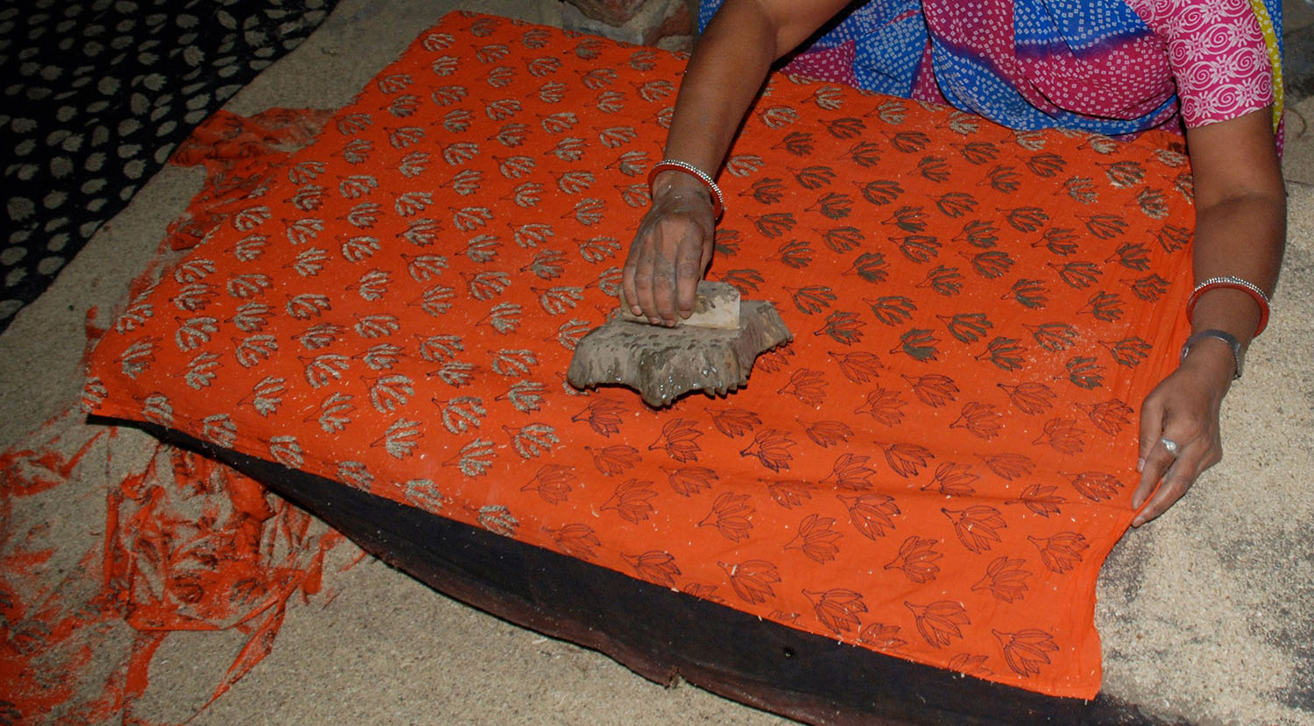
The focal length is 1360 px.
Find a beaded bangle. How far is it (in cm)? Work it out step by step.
Location: (694, 173)
Edges: (656, 163), (724, 199)
Size in pixels = √((724 − 656)² + (199 − 163)²) = 77 px
Physical size ≈ 6.6 cm
Depth = focal length × physical size ÷ size in pixels = 1360 × 6.6 ÷ 77 = 116.6 cm
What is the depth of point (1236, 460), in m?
1.04
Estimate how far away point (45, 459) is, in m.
1.41
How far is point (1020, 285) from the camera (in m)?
1.12
